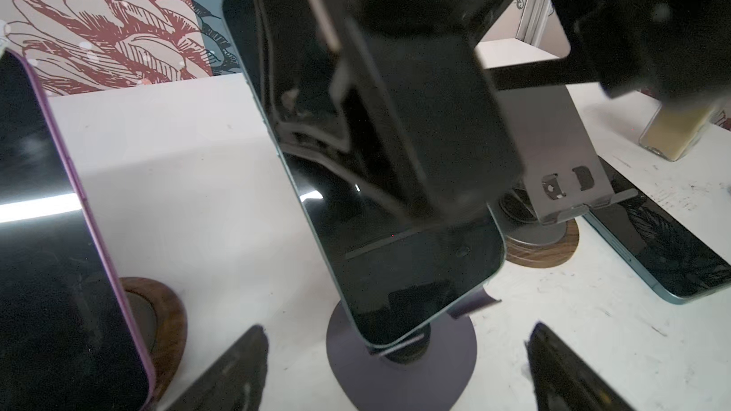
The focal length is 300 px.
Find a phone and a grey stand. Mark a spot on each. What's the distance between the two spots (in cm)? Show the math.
Phone: pixel (679, 266), depth ~ 22.3 cm
Grey stand: pixel (399, 395), depth ~ 15.6 cm
Difference in the image plane ~ 21.3 cm
Depth difference = 22.3 - 15.6 = 6.7 cm
Distance = sqrt(difference in the image plane**2 + depth difference**2) = sqrt(21.3**2 + 6.7**2) = 22.3 cm
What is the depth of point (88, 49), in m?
0.373
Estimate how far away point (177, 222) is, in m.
0.228
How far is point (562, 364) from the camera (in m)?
0.076
